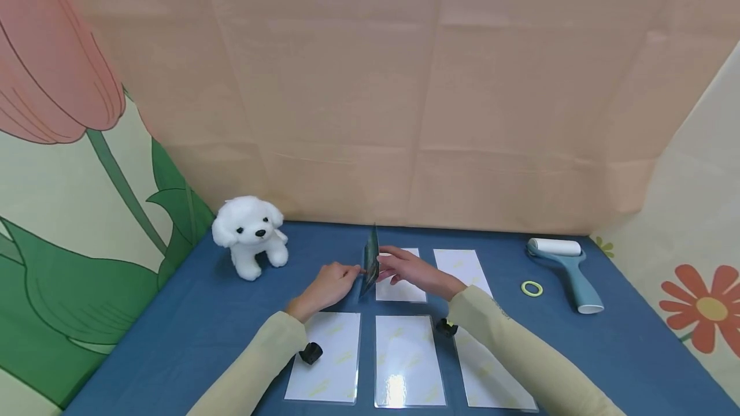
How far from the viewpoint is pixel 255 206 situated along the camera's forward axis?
51.6 cm

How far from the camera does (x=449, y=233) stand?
727 mm

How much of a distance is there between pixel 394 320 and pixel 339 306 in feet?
0.36

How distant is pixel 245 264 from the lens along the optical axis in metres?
0.57

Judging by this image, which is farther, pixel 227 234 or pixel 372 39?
pixel 227 234

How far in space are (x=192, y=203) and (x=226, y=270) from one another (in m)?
0.19

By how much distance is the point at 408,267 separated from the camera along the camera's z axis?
1.493 feet

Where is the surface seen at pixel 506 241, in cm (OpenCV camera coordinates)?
(34.5, 9.9, 72.0)

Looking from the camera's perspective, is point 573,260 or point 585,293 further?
point 573,260

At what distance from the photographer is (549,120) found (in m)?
0.50

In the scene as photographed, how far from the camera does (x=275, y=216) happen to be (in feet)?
1.79

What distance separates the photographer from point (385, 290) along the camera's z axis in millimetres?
580

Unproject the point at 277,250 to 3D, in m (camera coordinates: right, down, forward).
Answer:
(-0.214, 0.103, 0.603)

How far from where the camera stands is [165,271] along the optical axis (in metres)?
0.57

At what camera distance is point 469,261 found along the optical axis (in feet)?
2.15

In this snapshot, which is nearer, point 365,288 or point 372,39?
point 372,39

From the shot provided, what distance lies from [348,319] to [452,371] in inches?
7.97

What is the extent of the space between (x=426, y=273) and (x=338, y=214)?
316 mm

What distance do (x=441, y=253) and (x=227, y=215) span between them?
47.9cm

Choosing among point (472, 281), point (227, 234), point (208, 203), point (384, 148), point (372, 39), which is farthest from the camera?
point (208, 203)

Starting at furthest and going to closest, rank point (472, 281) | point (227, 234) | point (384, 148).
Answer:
point (472, 281) → point (384, 148) → point (227, 234)

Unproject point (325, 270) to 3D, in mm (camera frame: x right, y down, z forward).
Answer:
(-94, 133, 525)

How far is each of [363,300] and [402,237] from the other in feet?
0.73
